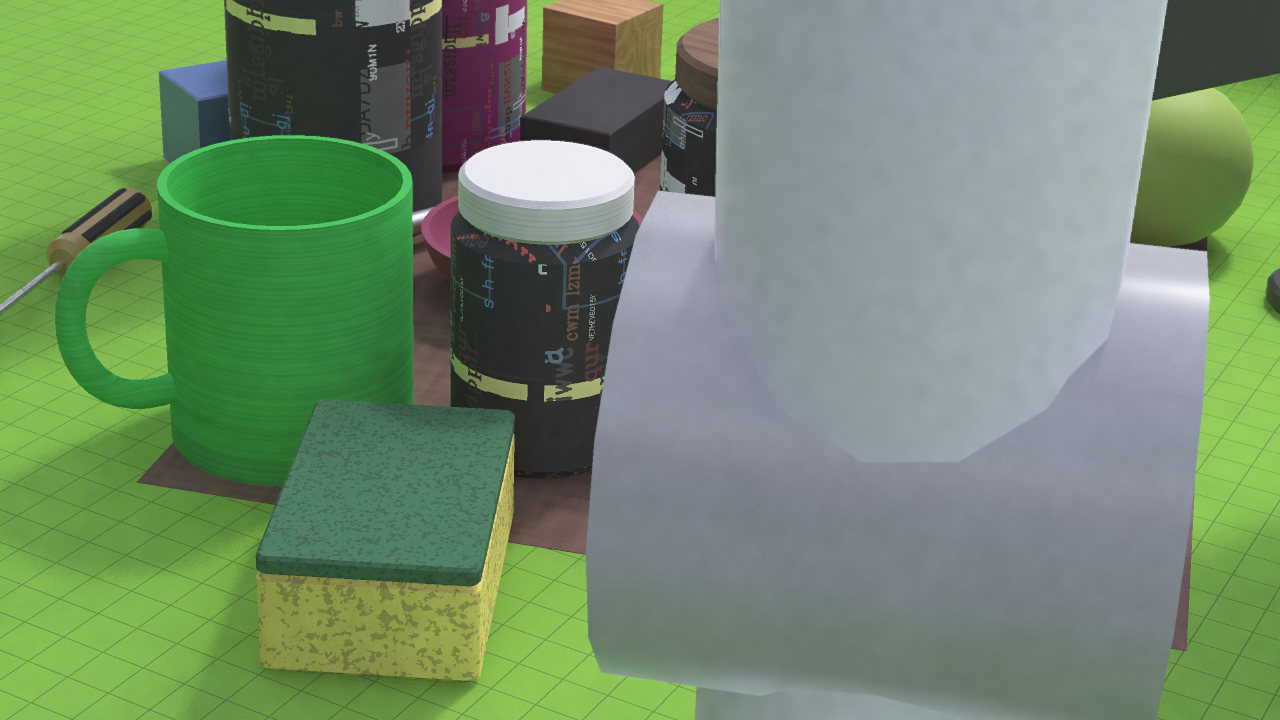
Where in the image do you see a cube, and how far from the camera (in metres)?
(600, 39), 1.086 metres

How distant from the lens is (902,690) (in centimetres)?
40.4

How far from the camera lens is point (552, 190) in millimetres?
731

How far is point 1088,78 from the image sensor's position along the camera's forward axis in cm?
34.3

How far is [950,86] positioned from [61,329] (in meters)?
0.466

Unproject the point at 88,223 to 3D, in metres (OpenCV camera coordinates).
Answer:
(-0.218, -0.054, 0.904)

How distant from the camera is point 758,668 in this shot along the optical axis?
40.8 cm

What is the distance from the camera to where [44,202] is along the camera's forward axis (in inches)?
38.05

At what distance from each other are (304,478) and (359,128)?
0.857 ft

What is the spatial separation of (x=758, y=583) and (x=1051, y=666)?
0.052 metres

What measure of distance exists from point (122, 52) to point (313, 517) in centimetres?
54.3

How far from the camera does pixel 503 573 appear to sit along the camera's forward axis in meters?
0.715

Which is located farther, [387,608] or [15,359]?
[15,359]

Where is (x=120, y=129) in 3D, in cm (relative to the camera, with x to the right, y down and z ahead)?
(-23.8, -10.6, 104.7)

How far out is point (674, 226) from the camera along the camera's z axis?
411mm

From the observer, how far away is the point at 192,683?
655 mm

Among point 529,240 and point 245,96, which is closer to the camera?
point 529,240

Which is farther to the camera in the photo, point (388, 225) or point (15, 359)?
point (15, 359)

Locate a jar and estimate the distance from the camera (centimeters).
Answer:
[539, 293], 73.2 centimeters
